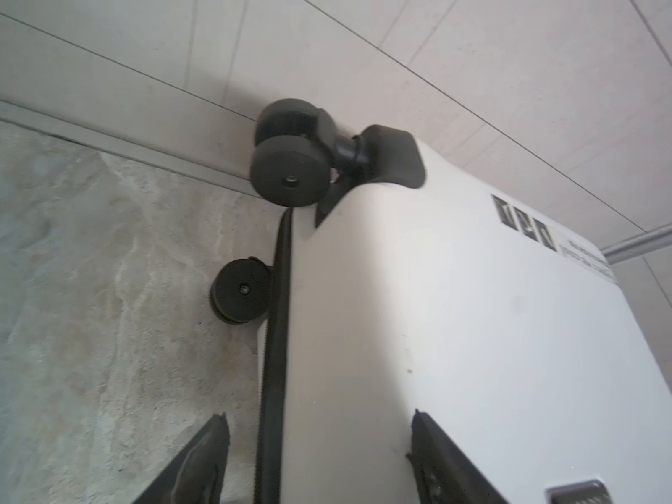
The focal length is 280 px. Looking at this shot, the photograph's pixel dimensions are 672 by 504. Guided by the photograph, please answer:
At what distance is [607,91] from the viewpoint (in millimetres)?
347

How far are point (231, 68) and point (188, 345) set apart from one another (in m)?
0.254

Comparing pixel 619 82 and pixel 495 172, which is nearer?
pixel 619 82

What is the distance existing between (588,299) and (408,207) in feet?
0.604

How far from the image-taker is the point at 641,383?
218mm

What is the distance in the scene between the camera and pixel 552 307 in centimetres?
19.4

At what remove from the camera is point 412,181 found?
0.170m

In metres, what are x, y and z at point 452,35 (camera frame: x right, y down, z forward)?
(0.108, -0.187, 0.279)

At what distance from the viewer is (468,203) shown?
197 millimetres

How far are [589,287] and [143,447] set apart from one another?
382 millimetres

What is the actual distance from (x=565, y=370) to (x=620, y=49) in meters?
0.325

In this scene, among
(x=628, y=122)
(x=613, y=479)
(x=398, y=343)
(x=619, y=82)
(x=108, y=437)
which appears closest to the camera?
(x=398, y=343)

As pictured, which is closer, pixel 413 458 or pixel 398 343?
pixel 413 458

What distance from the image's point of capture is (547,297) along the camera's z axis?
0.642 ft

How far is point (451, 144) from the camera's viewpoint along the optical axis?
383 millimetres

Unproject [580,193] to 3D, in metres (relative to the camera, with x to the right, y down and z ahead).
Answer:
(0.408, -0.090, 0.505)

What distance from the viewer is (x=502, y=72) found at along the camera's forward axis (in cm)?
31.4

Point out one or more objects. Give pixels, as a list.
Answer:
- black zipper band [276,349]
